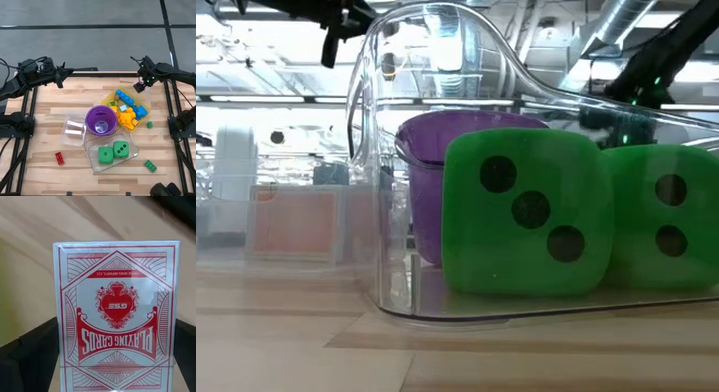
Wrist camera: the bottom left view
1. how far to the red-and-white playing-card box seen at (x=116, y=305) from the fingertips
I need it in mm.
20 mm
